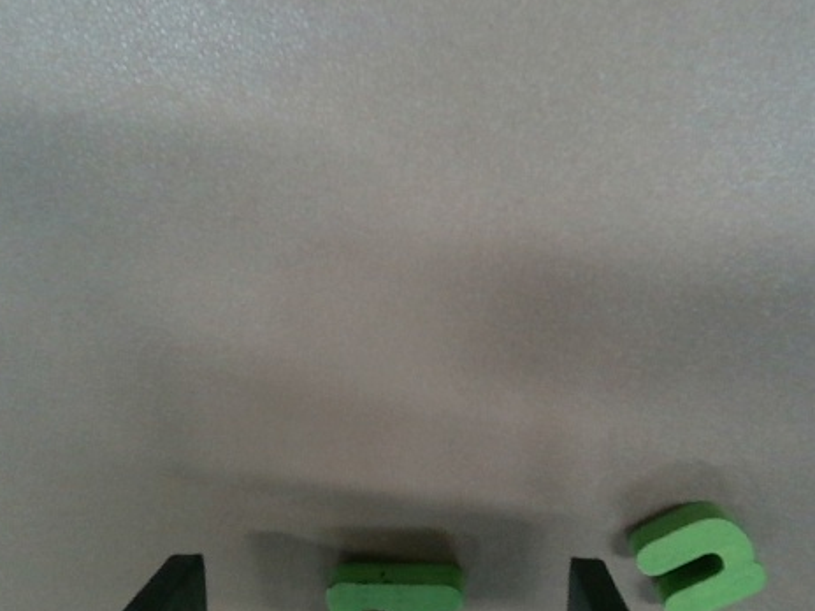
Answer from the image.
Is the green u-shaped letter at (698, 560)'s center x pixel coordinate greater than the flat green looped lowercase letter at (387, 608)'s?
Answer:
Yes.
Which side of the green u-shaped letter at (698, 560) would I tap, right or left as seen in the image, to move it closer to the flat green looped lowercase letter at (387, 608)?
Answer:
Right.
